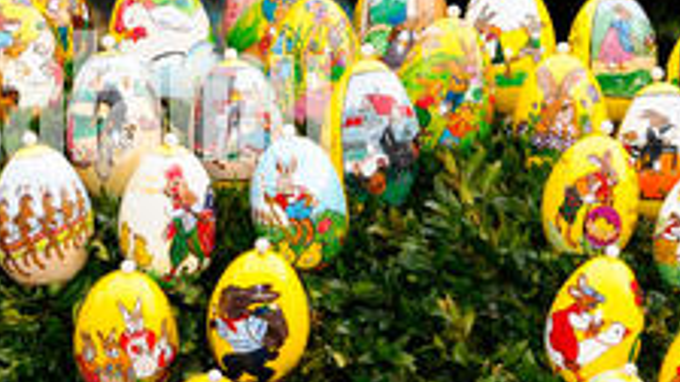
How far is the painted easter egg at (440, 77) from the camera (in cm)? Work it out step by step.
Endpoints: (431, 23), (472, 145)
Actual size ≈ 20.9 cm
Size in the image = √((472 − 431)² + (145 − 23)²) = 129 px
Focal length ≈ 1930 px
Distance = focal length × actual size ÷ size in the image = 1930 × 20.9 ÷ 129 = 312.7 cm
